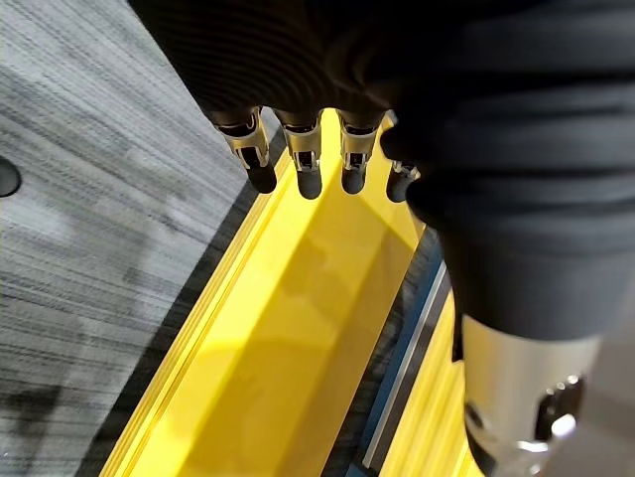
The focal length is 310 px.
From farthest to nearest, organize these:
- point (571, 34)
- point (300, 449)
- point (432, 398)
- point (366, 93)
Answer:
point (300, 449) > point (432, 398) > point (366, 93) > point (571, 34)

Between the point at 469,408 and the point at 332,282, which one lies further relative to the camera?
the point at 332,282

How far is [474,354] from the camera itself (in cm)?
6.3

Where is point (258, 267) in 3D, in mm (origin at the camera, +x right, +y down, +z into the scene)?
(-88, 15, 413)

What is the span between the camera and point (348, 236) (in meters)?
0.53

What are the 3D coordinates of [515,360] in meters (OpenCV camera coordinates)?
(0.035, 0.019, 0.058)

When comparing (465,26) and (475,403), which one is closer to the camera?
(465,26)

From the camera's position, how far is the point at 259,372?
429mm

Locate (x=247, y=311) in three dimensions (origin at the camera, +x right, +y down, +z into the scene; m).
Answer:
(-0.100, 0.072, 0.404)

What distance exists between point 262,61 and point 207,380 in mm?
383

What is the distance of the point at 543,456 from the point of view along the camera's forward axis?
6.6 cm

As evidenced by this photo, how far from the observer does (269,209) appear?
0.43 m

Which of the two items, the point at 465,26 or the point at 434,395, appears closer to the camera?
the point at 465,26

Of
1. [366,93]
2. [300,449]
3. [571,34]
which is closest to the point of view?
[571,34]

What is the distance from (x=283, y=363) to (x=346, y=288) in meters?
0.17

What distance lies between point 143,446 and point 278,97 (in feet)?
1.29

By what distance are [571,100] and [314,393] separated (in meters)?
0.53

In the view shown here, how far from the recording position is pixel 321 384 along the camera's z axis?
51.8 cm

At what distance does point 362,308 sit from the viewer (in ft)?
1.90

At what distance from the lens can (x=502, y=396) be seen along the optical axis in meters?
0.06

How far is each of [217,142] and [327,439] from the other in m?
0.54

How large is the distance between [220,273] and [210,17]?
1.174ft

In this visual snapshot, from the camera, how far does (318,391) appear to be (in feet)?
1.69
